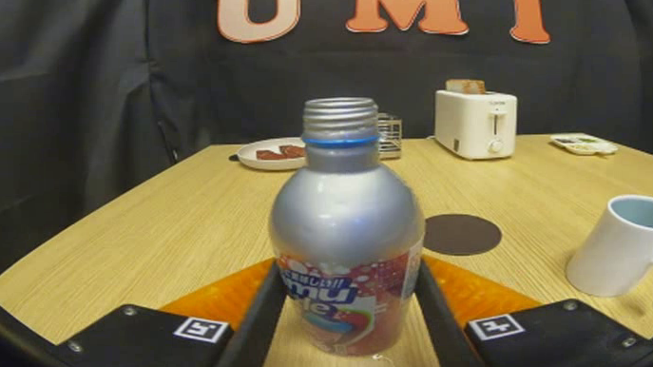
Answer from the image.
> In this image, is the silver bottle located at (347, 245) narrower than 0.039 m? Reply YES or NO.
NO.
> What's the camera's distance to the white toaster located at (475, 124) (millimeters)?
521
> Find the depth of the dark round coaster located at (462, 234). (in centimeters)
27
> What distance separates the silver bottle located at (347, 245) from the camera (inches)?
4
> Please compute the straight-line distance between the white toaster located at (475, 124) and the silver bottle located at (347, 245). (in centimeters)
49
